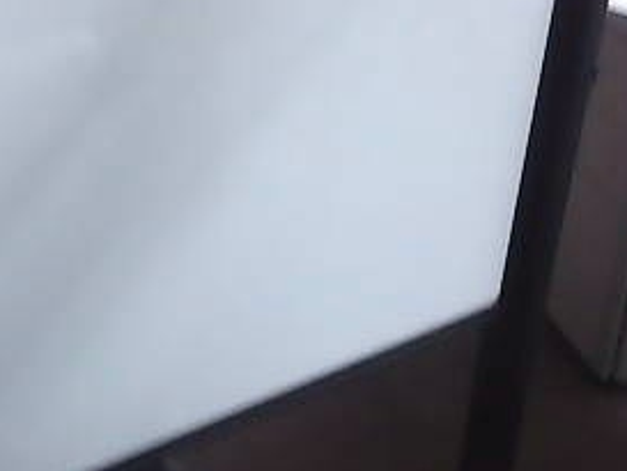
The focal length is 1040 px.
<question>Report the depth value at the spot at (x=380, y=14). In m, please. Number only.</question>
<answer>0.615</answer>
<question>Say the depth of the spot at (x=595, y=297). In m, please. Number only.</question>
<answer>1.926</answer>
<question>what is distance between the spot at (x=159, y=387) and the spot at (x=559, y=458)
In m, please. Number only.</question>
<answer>1.247</answer>
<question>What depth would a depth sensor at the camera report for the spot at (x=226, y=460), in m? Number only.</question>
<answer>1.690</answer>
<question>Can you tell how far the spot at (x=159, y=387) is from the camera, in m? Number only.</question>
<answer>0.612</answer>
